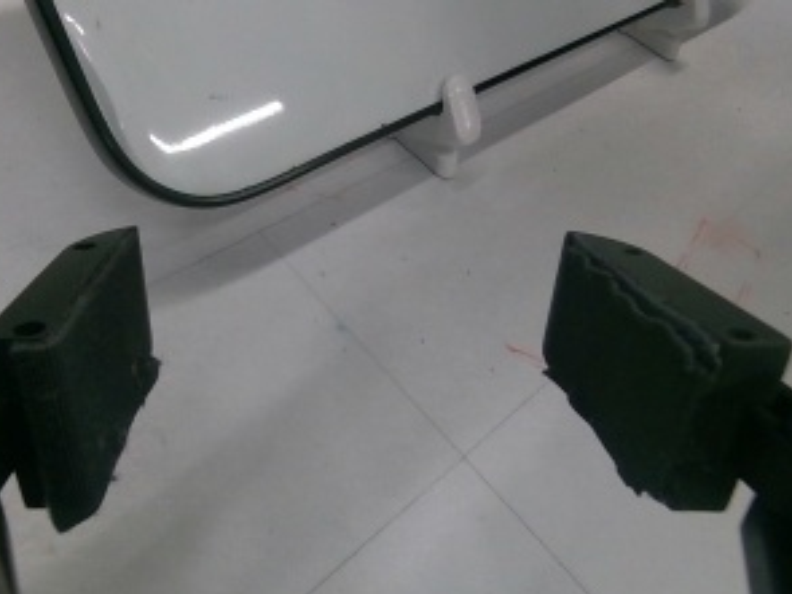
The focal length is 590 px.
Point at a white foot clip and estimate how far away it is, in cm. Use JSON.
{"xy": [441, 133], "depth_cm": 19.9}
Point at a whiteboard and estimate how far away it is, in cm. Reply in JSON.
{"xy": [232, 87], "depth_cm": 15.1}
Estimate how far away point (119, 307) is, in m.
0.094
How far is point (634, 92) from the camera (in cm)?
26.7
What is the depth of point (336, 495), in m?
0.145
